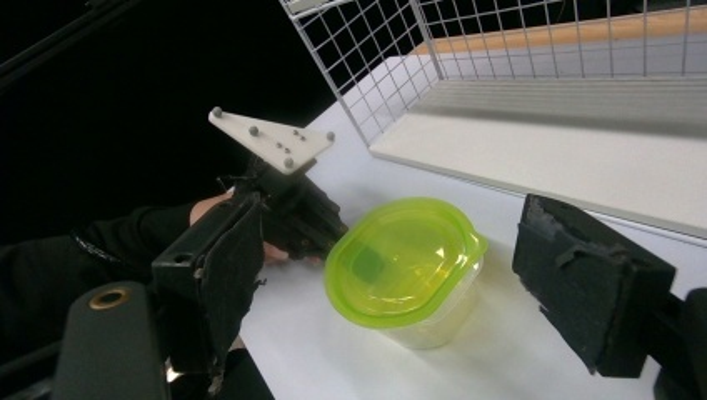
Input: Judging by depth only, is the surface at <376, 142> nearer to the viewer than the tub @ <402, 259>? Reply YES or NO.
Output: NO
